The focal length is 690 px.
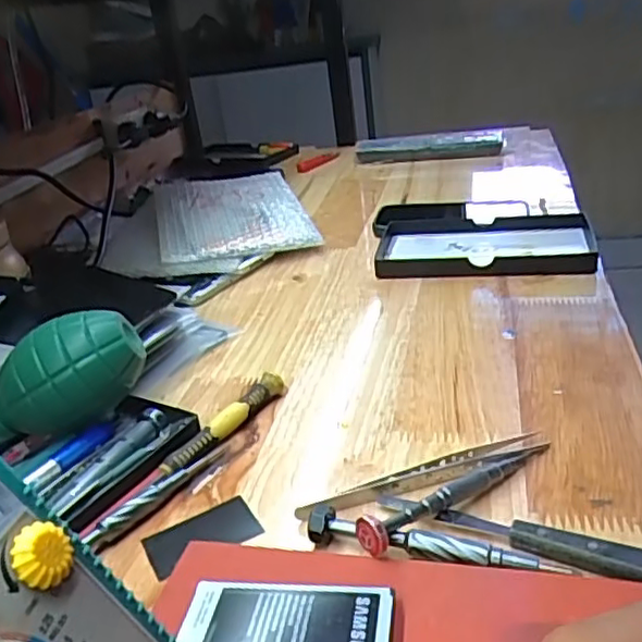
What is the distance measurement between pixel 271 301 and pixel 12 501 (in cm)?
38.2

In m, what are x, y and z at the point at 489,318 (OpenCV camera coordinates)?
(0.120, -0.002, 0.492)

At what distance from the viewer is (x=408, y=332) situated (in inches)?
19.16

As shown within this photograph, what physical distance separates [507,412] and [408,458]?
0.07 m

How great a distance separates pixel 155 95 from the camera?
104.8 cm

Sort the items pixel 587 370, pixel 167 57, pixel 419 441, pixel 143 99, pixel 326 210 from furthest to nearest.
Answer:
pixel 167 57 → pixel 143 99 → pixel 326 210 → pixel 587 370 → pixel 419 441

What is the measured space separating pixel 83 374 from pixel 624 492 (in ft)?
0.90

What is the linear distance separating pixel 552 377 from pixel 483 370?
4.0 centimetres

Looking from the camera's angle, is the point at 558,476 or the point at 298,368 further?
the point at 298,368

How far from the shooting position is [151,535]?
32.8 cm

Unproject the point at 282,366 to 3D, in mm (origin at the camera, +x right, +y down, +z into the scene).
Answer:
(-26, 31, 467)

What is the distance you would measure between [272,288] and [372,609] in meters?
0.37

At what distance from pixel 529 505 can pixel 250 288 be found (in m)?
0.35

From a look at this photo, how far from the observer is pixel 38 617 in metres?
0.18

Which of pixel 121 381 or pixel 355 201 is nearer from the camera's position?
pixel 121 381

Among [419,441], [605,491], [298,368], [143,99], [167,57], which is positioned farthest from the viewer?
[167,57]

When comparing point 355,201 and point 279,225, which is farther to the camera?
point 355,201

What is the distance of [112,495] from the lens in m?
0.34

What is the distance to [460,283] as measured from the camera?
0.56 meters

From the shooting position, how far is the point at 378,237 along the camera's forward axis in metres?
0.67

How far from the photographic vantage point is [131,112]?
1000mm

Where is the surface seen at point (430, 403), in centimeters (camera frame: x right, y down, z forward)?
(6.4, 4.8, 40.3)

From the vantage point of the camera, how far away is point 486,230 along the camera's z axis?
642 mm
